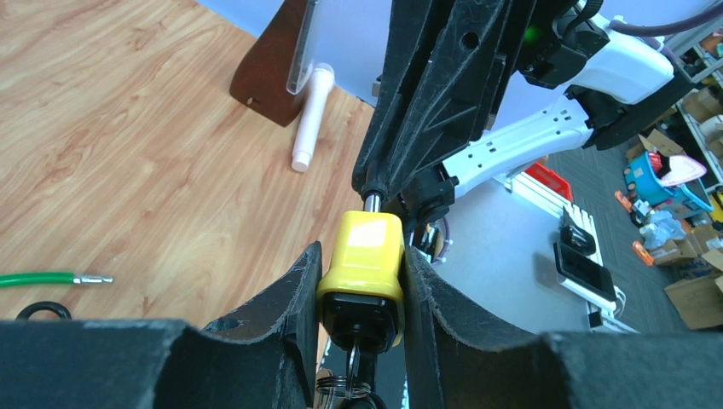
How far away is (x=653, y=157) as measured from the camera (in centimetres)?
330.7

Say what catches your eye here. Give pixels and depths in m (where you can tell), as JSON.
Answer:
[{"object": "key", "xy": [351, 361]}, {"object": "yellow padlock", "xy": [361, 261], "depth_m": 0.116}, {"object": "white tube", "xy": [309, 112], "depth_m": 0.605}]

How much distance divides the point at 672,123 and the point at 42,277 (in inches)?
205.63

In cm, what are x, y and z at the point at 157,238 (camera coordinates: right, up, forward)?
(-24.5, -3.5, 42.6)

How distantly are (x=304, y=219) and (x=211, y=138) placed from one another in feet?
0.583

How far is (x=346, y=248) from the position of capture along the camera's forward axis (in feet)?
0.393

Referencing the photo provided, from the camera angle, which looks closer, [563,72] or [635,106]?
[563,72]

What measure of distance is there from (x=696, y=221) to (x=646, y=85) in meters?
3.836

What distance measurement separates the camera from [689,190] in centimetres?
319.2

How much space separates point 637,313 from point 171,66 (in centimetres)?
286.0

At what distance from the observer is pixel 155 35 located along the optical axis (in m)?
0.574

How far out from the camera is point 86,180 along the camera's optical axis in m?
0.420

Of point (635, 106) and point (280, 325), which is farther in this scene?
point (635, 106)

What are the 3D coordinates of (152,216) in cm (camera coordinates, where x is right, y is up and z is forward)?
(-25.7, -1.0, 43.5)

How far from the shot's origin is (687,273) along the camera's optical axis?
2.852 meters

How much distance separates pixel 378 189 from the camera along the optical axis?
160mm

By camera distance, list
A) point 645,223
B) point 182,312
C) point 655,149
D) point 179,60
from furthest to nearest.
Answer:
point 655,149 → point 645,223 → point 179,60 → point 182,312

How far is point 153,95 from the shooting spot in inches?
20.37
